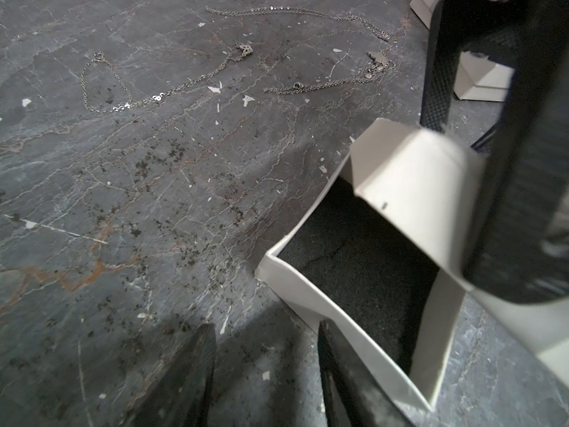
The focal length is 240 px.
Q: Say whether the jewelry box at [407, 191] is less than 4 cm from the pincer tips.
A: no
